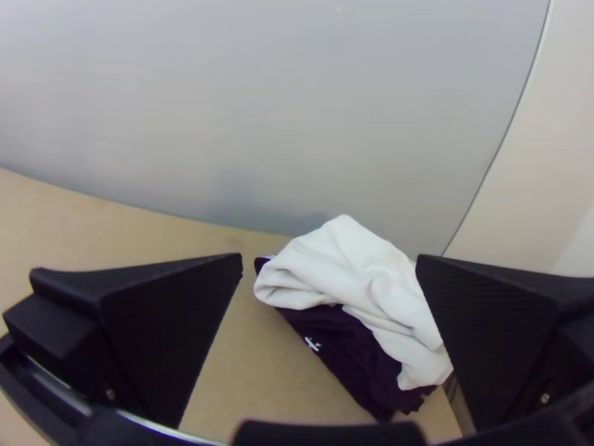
Would you say the dark cloth at (x=342, y=351) sits under 0.8m away from the camera? Write 1 for yes and 0 for no.
Answer:
1
Give me the range from the camera to the surface at (x=242, y=386). I need it in meters. Round it.
Answer:
0.31m
In this image, which is closer: the surface at (x=333, y=173) or the surface at (x=354, y=405)?
Answer:
the surface at (x=354, y=405)
Which of these is closer to the viewer: the surface at (x=410, y=190) or the surface at (x=224, y=249)?
Answer:
the surface at (x=224, y=249)
What depth does the camera see the surface at (x=242, y=66) at in meters? Round it.
Answer:
0.43m
Depth of the surface at (x=568, y=154) from the viewer in meters? Round it.
Answer:
0.45m
how far away is the surface at (x=224, y=249) from the dark cloth at (x=342, y=351)
I need it in meters. Round it.
Answer:
0.27m
Checking: how far is the surface at (x=242, y=386) from the surface at (x=568, y=154) in meters? Round it.
Answer:
0.84m
